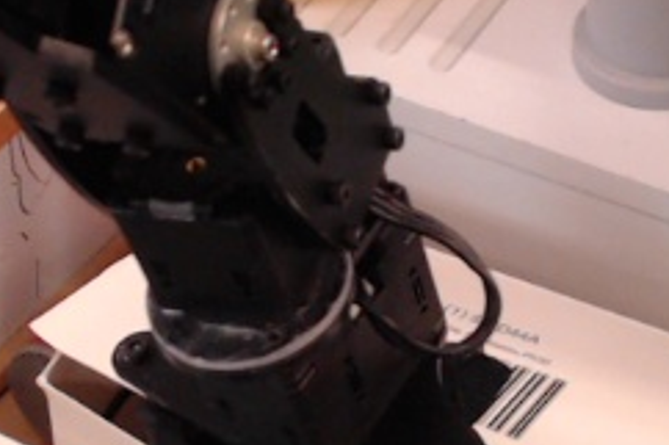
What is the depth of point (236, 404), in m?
0.33
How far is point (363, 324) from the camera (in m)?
0.33
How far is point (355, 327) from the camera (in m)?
0.33
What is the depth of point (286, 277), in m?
0.30
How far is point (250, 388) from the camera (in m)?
0.32
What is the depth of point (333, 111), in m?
0.29
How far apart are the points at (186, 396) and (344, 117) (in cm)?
9.3
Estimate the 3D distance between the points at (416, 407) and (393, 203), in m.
0.04
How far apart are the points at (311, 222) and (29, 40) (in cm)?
7.3
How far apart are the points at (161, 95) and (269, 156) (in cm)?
2.6
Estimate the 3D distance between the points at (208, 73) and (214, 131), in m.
0.01
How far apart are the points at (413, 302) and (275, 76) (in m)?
0.09
